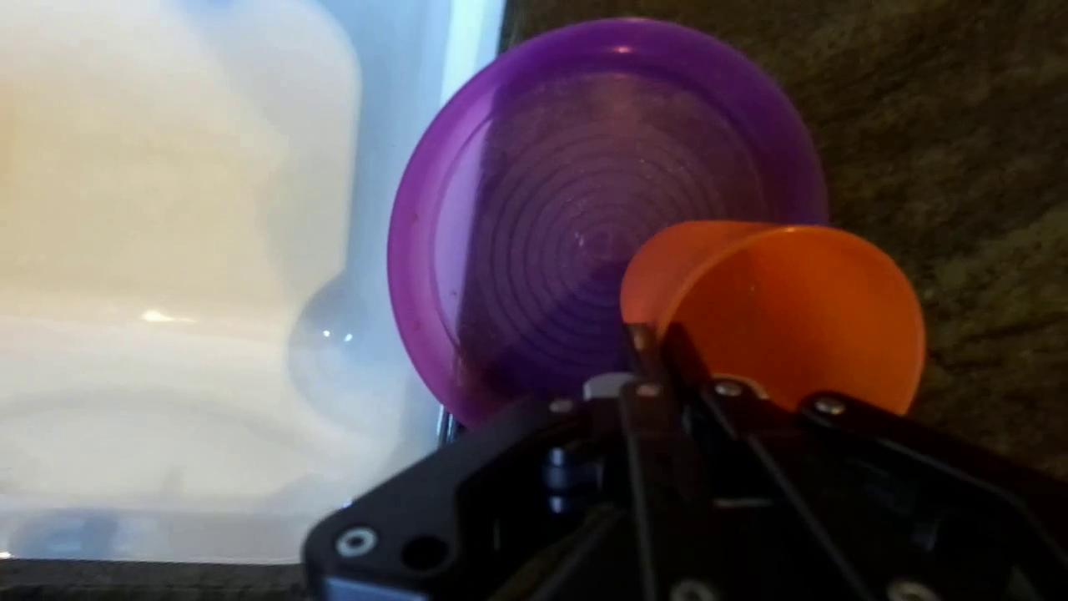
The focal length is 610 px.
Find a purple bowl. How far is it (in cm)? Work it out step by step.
Location: (621, 132)
Opposite edges: (400, 329), (759, 70)
Span in pixels = √((759 - 400)² + (329 - 70)²) = 443 px
Real span ≈ 17.7 cm
Depth = focal length × real span / span in pixels = 610 × 17.7 / 443 = 24.4 cm
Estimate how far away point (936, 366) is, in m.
0.323
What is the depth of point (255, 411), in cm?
41.2
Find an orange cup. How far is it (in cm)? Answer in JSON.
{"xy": [788, 297], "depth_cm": 21.5}
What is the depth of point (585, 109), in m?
0.254
